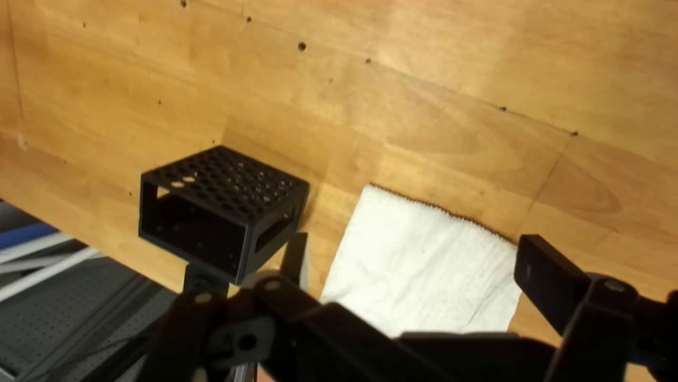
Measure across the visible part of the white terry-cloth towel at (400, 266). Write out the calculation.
Actual size ~ 22.1 cm
Edge pixels: (340, 242), (514, 312)
Apparent size = sqrt((514 - 340)**2 + (312 - 242)**2) = 188 px
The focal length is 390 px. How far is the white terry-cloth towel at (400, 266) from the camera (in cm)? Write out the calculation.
Depth = focal length * actual size / apparent size = 390 * 22.1 / 188 = 45.8 cm
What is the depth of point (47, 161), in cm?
65.0
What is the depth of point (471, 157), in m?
0.411
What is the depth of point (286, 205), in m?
0.434
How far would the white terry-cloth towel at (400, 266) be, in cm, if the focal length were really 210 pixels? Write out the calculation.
Depth = focal length * actual size / apparent size = 210 * 22.1 / 188 = 24.7 cm
